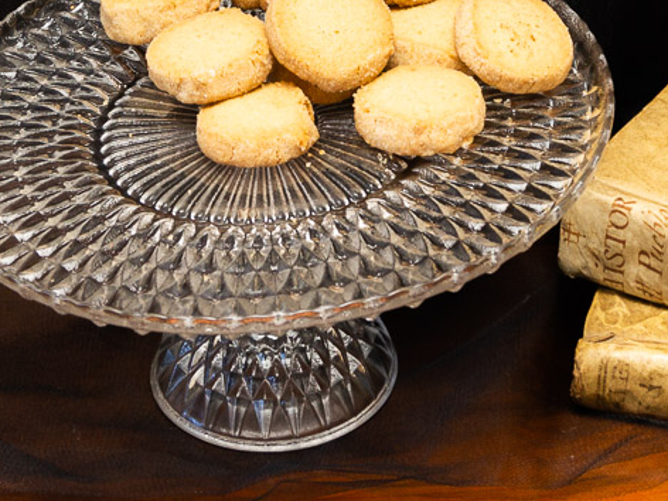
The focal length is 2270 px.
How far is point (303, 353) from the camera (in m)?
0.966
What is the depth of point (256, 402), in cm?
95.0
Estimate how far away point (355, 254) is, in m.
0.853
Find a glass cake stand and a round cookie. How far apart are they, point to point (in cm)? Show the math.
Glass cake stand: at (234, 235), depth: about 86.5 cm
Round cookie: at (419, 111), depth: about 87.3 cm
Difference in the image plane: about 8.5 cm
Depth difference = 87.3 - 86.5 = 0.8 cm
Distance = sqrt(difference in the image plane^2 + depth difference^2) = sqrt(8.5^2 + 0.8^2) = 8.5 cm
